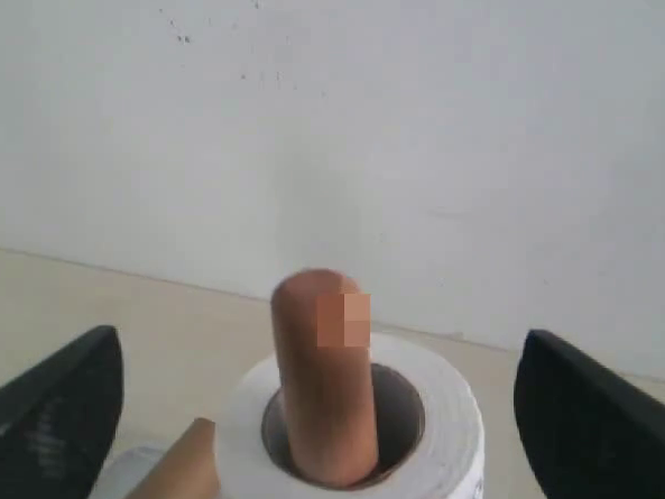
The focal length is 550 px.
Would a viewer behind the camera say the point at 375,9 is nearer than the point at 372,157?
Yes

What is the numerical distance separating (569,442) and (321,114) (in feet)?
1.607

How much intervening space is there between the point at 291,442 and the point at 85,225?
2.423 feet

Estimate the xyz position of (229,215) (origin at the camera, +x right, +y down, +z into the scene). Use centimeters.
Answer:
(-12.8, -4.2, 68.1)

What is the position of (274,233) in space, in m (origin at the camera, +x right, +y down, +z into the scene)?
(-0.071, -0.019, 0.666)

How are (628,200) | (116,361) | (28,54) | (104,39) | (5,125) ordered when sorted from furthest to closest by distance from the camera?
(5,125) → (28,54) → (104,39) → (628,200) → (116,361)

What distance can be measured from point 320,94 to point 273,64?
0.189 ft

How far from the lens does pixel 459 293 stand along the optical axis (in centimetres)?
59.9

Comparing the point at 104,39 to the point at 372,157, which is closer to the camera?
the point at 372,157

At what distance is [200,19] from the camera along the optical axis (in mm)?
559

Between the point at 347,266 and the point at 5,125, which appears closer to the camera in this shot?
the point at 347,266

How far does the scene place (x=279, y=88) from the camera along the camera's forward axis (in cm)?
56.1

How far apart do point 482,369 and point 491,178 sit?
0.674ft

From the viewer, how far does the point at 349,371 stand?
5.78 inches

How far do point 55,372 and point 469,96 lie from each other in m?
0.456

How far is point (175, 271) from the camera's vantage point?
0.779 metres

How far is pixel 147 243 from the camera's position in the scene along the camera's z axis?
77.3 cm

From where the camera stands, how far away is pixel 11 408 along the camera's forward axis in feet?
0.271

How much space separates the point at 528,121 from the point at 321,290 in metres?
0.395

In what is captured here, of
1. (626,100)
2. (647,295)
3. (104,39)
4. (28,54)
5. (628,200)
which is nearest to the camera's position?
(626,100)

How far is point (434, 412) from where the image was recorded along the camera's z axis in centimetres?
17.7

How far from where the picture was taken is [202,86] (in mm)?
599

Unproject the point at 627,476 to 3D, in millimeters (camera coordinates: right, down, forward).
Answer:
(44, 33, 85)
